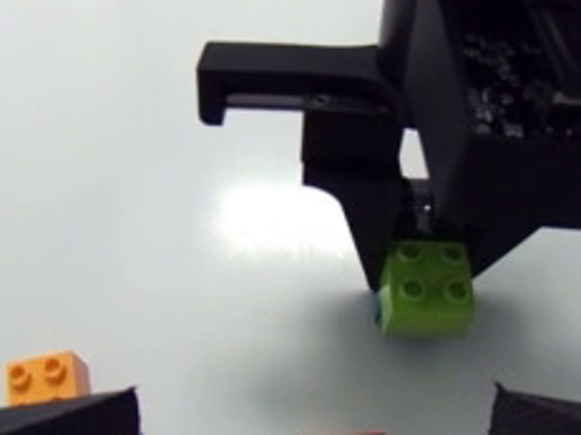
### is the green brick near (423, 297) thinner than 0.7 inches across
no

